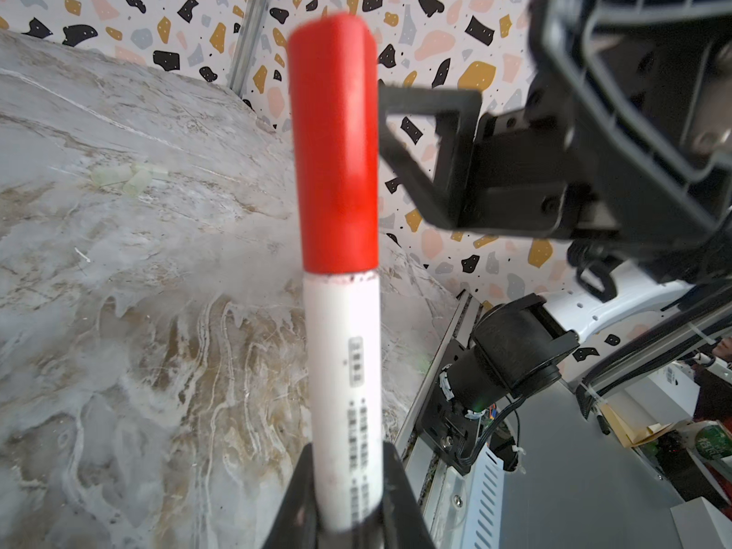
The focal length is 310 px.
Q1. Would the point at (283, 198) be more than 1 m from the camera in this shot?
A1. No

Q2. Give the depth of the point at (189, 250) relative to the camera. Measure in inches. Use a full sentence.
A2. The distance from the camera to the point at (189, 250) is 12.9 in.

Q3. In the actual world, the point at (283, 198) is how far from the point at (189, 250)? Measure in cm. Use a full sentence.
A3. In the real scene, the point at (283, 198) and the point at (189, 250) are separated by 21.9 cm, point to point.

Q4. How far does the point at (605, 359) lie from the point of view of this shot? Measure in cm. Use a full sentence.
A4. The depth of the point at (605, 359) is 60.9 cm.

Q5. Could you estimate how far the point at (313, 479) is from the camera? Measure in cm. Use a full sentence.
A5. The point at (313, 479) is at a depth of 6.9 cm.

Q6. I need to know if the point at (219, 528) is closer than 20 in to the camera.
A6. Yes

